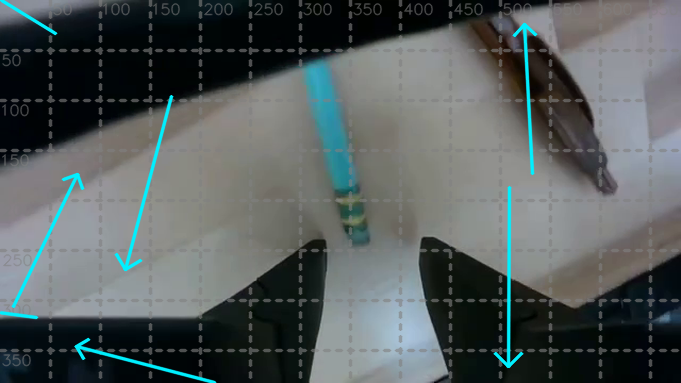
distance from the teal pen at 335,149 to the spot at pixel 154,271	6.5 centimetres.
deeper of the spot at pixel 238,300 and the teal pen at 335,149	The teal pen at 335,149.
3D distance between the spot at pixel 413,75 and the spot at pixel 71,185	9.7 centimetres.
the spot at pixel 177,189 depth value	9.6 centimetres.
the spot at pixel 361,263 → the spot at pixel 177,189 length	6.0 centimetres.
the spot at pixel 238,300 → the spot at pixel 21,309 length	8.1 centimetres.
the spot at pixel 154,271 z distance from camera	10.2 centimetres.
